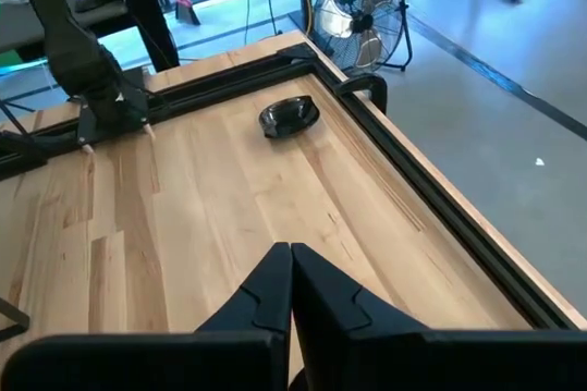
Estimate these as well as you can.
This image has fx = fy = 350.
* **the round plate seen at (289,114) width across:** 8.9 cm.
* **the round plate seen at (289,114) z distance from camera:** 53.4 cm.
